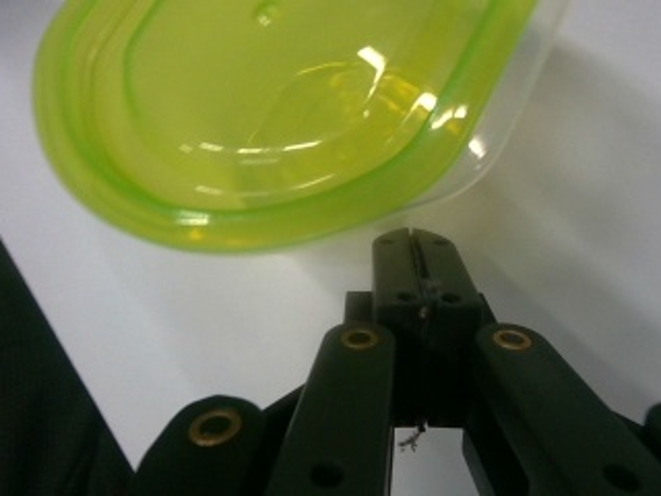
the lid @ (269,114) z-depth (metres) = 0.157
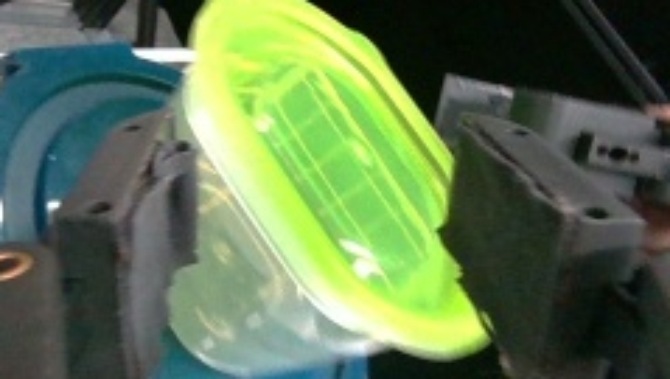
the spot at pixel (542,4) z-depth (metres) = 1.082
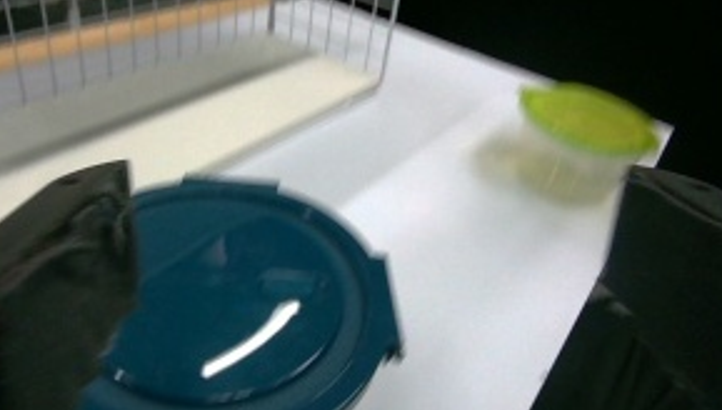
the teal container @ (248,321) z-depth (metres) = 0.211
